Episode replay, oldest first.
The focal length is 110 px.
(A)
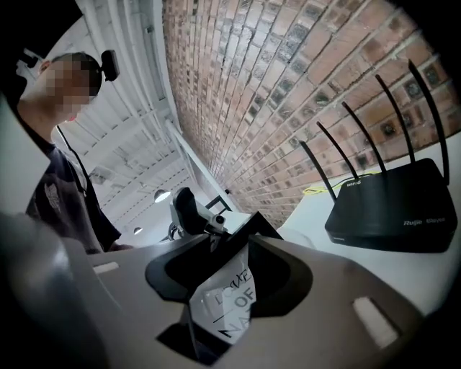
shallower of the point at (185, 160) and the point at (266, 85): The point at (266, 85)
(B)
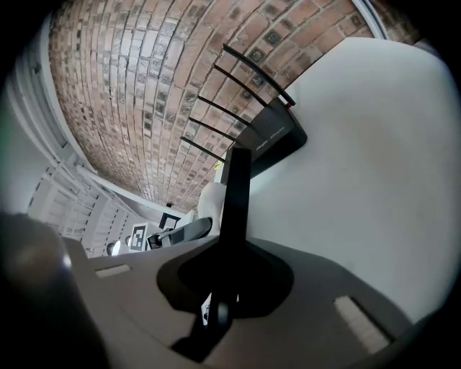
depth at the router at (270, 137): 0.19 m
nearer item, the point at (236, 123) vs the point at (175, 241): The point at (175, 241)
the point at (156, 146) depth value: 0.61 m
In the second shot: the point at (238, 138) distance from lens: 0.36 m
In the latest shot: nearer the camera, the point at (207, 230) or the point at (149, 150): The point at (207, 230)
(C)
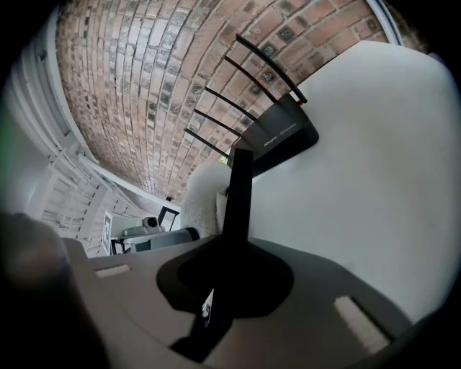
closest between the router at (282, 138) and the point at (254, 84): The router at (282, 138)
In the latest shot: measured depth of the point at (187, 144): 0.60 m
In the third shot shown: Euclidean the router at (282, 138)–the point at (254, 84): 0.29 m
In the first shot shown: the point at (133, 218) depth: 3.85 m
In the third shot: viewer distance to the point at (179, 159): 0.74 m
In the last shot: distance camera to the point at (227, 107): 0.39 m
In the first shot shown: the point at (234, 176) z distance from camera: 1.23 m
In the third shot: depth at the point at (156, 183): 1.27 m
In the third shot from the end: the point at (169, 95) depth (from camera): 1.19 m
